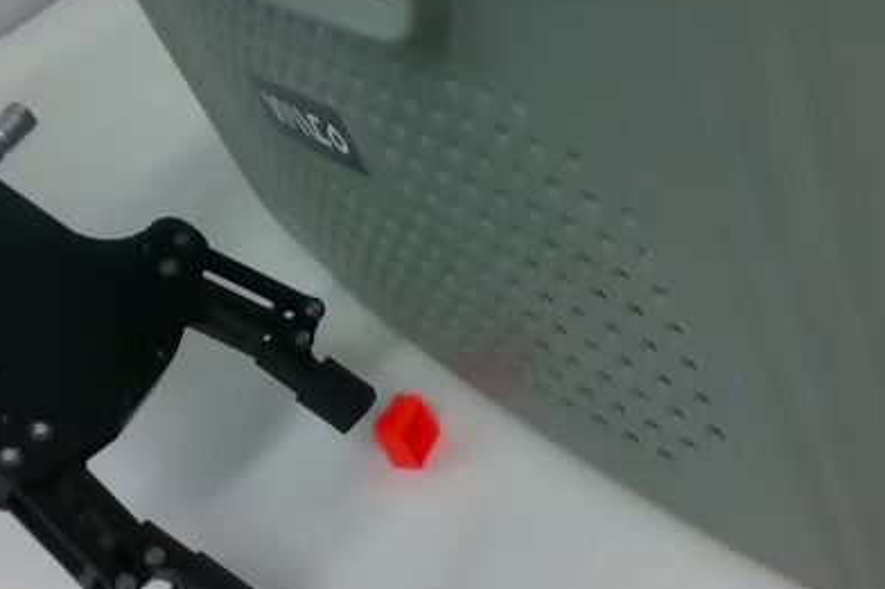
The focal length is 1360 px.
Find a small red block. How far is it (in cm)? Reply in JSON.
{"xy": [409, 427], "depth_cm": 38.6}
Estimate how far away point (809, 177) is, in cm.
20.7
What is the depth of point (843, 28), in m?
0.187
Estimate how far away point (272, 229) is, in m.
0.515
